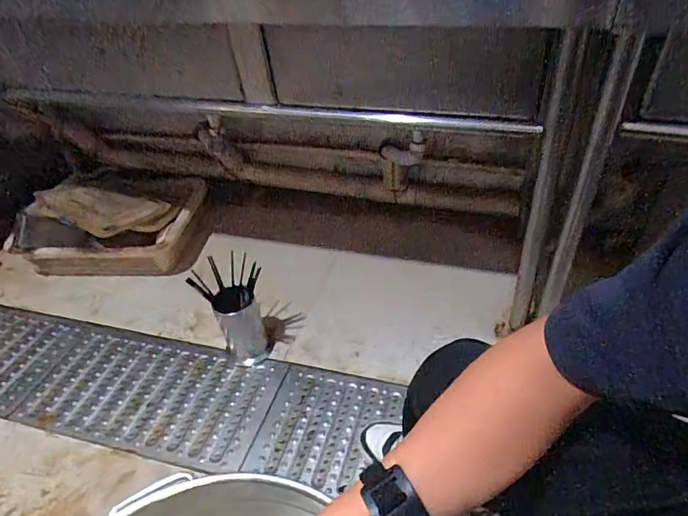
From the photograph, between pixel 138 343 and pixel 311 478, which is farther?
pixel 138 343

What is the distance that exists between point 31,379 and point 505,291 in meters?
1.250

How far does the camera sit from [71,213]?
1.358 meters

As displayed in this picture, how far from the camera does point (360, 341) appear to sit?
1188 millimetres

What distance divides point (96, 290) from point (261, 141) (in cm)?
68.7

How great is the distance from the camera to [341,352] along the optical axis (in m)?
1.150

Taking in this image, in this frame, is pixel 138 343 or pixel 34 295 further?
pixel 34 295

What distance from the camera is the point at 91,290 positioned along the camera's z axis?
1.476 metres

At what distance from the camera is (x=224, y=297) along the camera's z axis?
1.083m

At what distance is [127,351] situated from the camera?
1256 mm

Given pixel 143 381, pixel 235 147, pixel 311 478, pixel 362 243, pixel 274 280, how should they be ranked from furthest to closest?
pixel 362 243, pixel 235 147, pixel 274 280, pixel 143 381, pixel 311 478

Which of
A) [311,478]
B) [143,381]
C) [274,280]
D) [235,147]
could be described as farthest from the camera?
[235,147]

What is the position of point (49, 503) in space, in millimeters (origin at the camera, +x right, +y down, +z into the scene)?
(-585, 491, 962)

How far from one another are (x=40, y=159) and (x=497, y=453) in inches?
68.15

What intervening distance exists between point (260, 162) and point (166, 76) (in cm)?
50.8

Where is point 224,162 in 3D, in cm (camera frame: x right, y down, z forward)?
(-39.0, -31.5, 153.5)

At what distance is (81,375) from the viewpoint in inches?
47.84

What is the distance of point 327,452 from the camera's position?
96.2 cm

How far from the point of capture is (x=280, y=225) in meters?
1.815

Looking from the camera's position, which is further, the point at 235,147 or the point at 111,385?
the point at 235,147

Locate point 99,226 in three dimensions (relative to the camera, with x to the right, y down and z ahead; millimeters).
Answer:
(-689, -90, 1355)

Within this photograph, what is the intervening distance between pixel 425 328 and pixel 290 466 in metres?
0.487

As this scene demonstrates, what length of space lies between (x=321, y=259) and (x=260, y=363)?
0.373 metres
